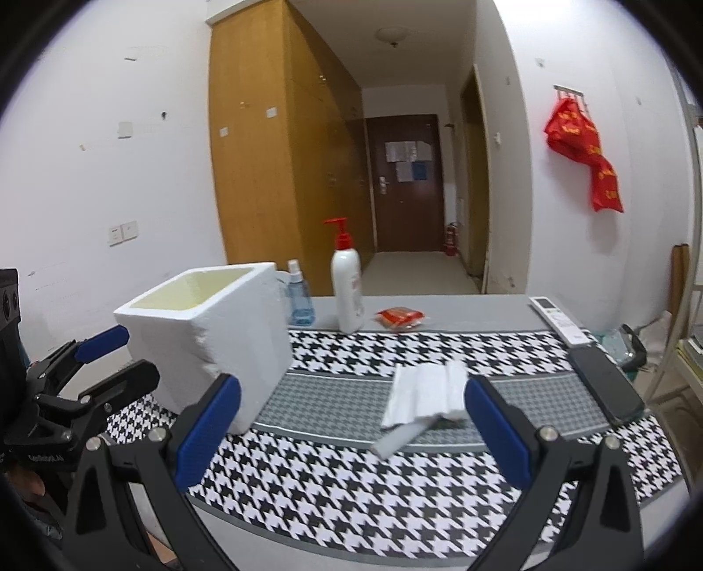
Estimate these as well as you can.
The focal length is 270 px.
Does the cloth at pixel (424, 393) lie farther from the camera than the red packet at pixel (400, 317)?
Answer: no
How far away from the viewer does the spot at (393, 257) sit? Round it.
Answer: 3.7 m
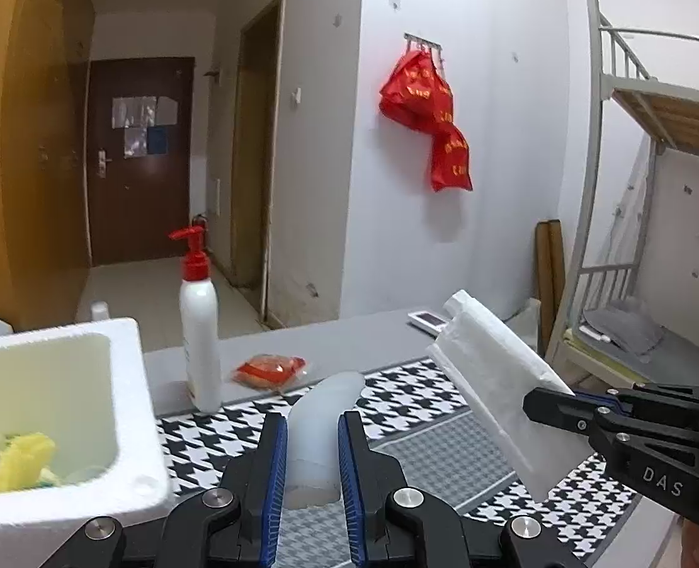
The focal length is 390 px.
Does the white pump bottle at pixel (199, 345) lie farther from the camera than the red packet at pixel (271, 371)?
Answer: no
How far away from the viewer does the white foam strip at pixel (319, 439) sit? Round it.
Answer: 0.1 m
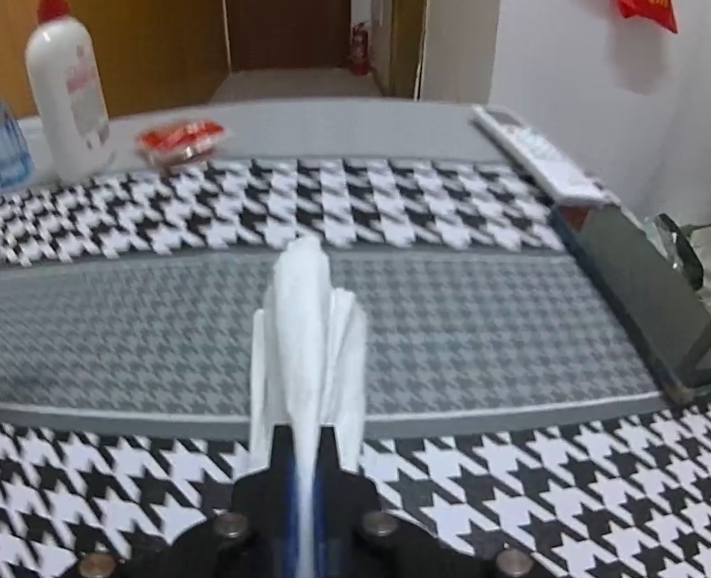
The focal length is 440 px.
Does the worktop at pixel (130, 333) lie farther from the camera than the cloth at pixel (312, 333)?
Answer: yes
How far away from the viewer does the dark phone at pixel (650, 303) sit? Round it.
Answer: 0.2 m
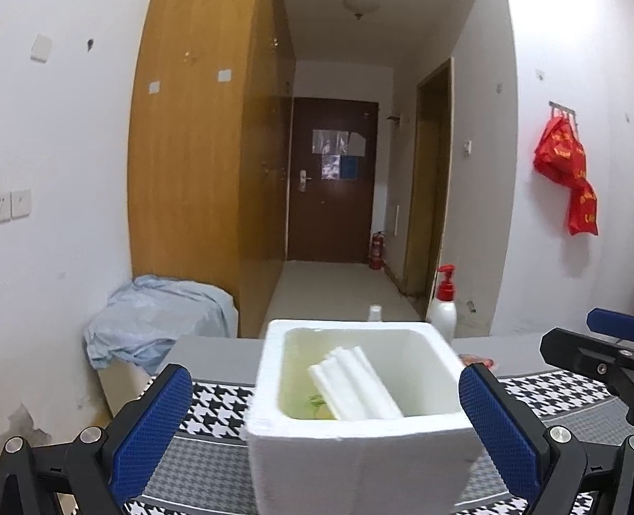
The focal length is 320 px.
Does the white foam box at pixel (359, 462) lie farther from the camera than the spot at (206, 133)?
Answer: no
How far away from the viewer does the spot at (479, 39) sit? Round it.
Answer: 1.4 m
